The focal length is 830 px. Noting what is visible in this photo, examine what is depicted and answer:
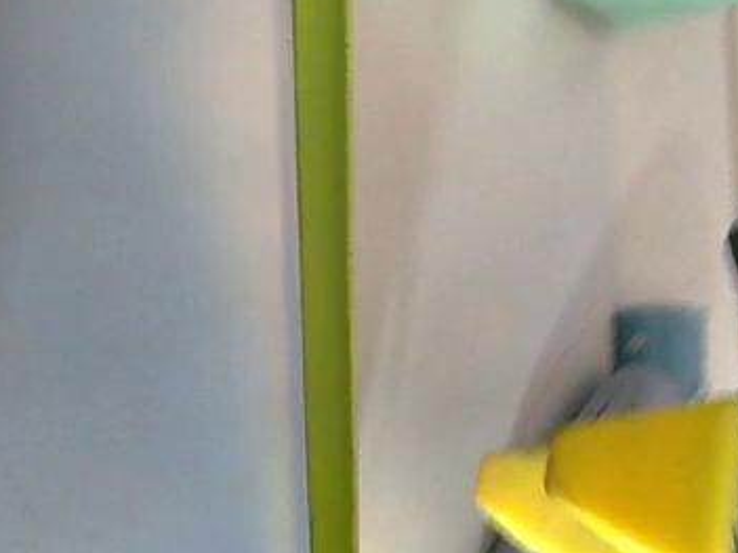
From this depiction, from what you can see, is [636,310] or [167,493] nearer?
[167,493]

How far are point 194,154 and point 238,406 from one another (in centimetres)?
7.0

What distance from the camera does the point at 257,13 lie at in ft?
0.781

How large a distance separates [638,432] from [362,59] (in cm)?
15.9

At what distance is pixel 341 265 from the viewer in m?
0.064

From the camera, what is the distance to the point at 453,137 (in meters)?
0.307

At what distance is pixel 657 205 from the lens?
44.7cm

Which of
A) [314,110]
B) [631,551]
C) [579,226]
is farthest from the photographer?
[579,226]

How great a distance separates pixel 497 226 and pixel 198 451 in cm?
16.1

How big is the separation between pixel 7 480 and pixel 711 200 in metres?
0.448

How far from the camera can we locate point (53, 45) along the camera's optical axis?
0.625ft

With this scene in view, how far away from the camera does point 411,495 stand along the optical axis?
283mm

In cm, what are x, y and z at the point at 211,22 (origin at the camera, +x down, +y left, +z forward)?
(-6.9, 4.3, 22.5)

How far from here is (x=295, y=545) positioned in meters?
0.243

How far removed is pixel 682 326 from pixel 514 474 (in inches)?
8.31

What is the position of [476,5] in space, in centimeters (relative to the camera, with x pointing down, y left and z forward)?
(-10.2, -4.0, 32.0)

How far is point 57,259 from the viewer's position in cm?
18.9

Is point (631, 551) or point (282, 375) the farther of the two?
point (282, 375)

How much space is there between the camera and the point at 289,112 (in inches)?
9.69

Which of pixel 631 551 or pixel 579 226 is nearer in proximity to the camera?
pixel 631 551

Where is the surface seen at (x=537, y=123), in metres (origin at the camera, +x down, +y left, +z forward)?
(-0.064, -0.070, 0.353)

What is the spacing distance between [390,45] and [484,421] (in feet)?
0.469

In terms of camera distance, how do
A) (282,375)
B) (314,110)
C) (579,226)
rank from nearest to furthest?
(314,110), (282,375), (579,226)
